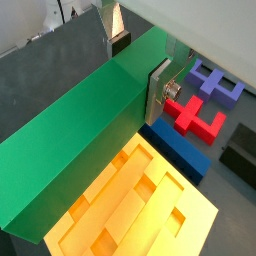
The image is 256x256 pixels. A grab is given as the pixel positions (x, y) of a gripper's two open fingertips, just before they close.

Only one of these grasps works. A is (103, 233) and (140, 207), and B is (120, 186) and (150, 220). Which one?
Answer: B

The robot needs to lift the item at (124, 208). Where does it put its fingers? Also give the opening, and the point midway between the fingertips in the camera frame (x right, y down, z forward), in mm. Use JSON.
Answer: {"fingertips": [[116, 200], [139, 228]], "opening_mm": 56, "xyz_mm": [5, 113, 278]}

